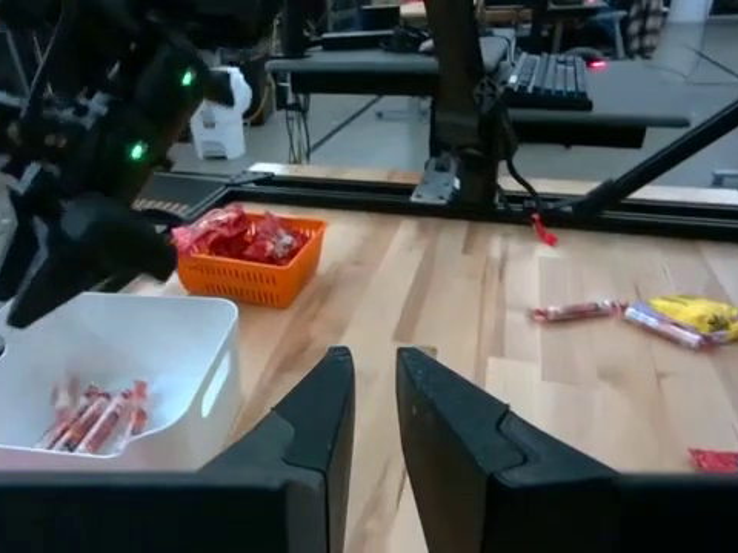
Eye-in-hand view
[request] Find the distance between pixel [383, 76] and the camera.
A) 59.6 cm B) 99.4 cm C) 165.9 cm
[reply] B) 99.4 cm
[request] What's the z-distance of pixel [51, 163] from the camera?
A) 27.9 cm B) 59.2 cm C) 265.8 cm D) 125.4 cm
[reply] A) 27.9 cm
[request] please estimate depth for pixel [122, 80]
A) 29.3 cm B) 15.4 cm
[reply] A) 29.3 cm
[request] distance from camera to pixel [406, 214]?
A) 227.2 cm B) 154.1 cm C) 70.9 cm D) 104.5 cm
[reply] C) 70.9 cm
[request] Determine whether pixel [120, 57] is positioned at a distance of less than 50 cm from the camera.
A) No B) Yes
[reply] B) Yes
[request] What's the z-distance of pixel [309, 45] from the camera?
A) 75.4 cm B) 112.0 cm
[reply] B) 112.0 cm
